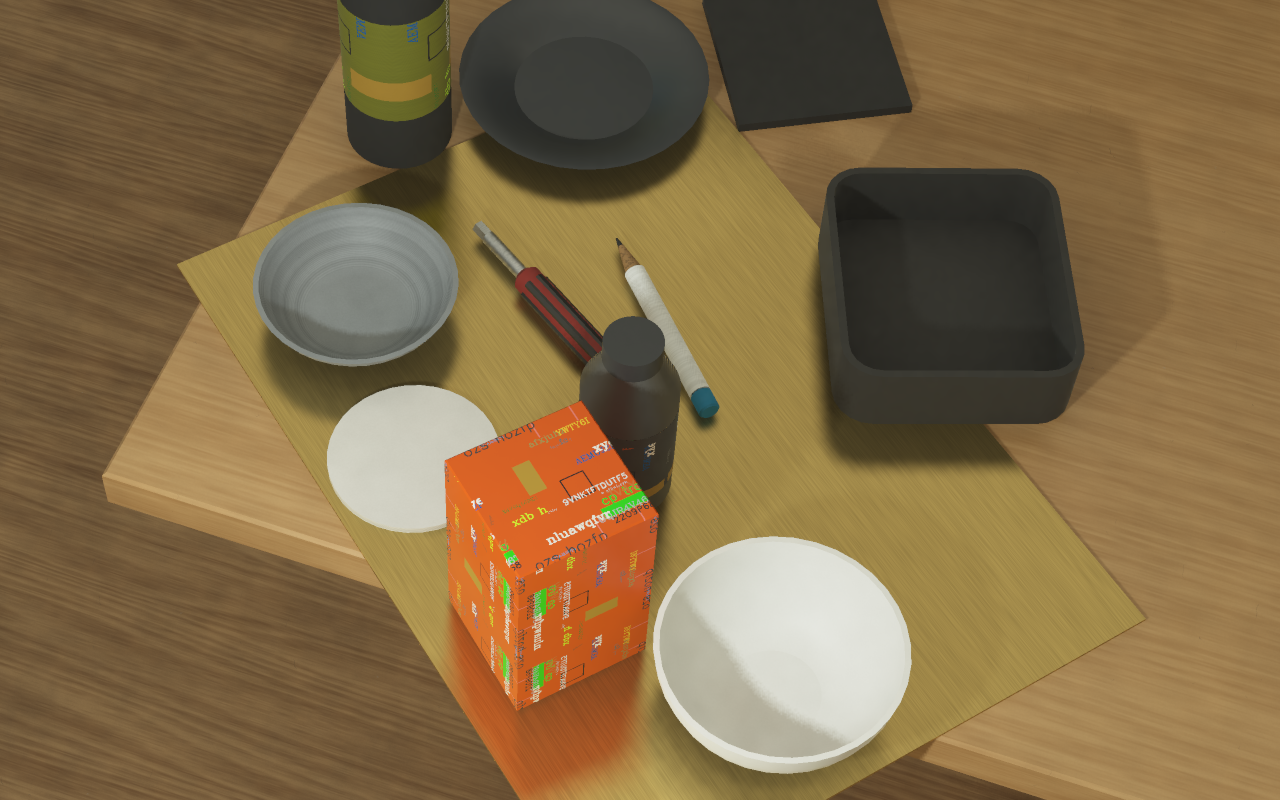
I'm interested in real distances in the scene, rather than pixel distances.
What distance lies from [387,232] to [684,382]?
0.606 ft

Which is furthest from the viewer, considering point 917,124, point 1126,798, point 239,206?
point 239,206

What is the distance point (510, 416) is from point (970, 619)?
0.262 metres

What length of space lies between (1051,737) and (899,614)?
0.102 metres

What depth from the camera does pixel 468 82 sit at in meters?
1.385

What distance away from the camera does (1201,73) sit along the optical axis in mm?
1439

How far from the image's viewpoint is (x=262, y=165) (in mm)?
2166

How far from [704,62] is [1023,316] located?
243 millimetres

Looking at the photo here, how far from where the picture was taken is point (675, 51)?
4.626ft

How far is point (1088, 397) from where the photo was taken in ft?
4.253

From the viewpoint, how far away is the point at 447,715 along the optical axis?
73.06 inches

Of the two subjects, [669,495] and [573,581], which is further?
[669,495]

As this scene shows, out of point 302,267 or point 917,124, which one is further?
point 917,124

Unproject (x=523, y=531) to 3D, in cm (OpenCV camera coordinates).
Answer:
(-5.2, 5.9, 108.0)

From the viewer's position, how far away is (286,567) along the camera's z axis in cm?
192.5

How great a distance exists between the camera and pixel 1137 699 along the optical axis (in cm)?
119.1

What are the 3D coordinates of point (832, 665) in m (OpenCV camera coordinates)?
(0.095, 0.131, 1.185)
